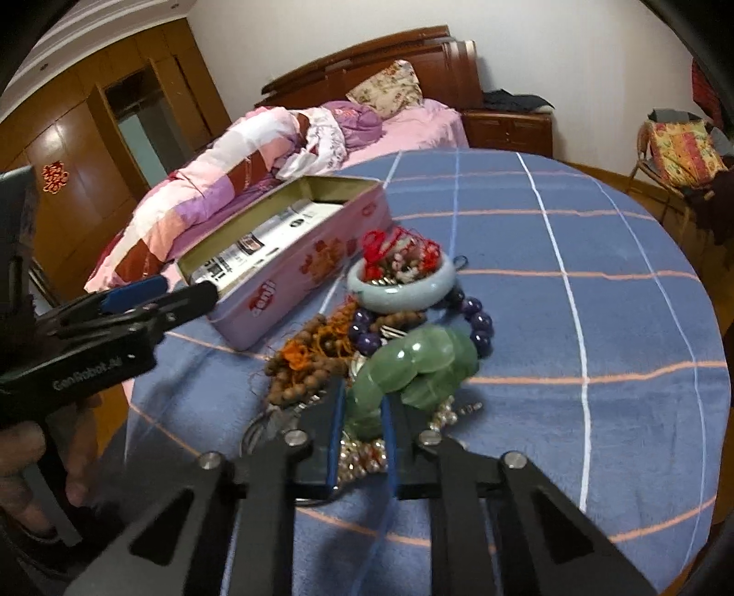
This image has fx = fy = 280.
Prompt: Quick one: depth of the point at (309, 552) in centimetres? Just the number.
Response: 10

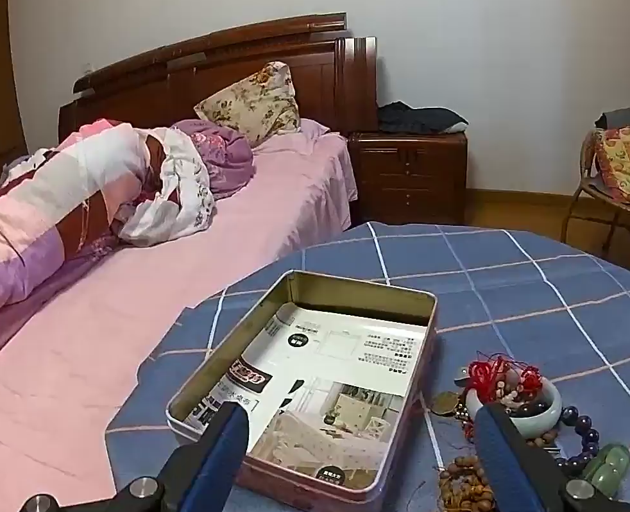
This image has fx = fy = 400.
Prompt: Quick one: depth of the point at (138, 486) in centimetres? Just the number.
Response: 7

